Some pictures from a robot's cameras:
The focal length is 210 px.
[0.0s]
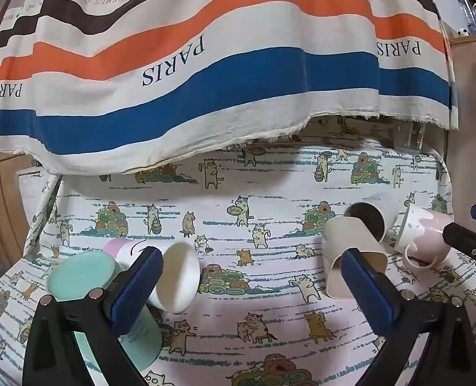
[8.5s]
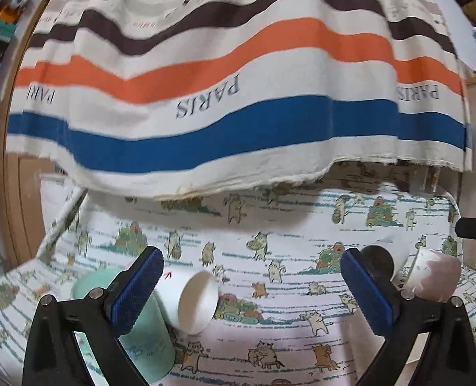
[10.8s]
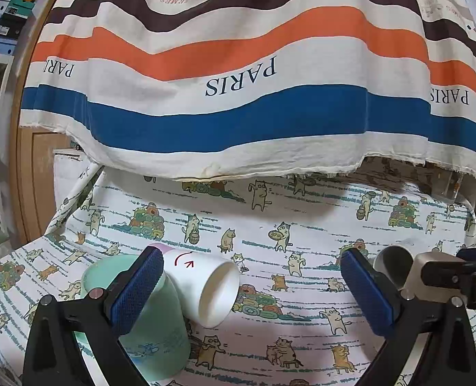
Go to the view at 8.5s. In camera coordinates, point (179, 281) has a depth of 19.2 cm.
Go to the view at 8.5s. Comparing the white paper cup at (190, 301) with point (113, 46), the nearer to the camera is the white paper cup at (190, 301).
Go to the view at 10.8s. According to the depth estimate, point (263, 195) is 34.9 cm from the camera.
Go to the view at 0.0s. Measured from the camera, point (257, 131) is 23.9 cm away.
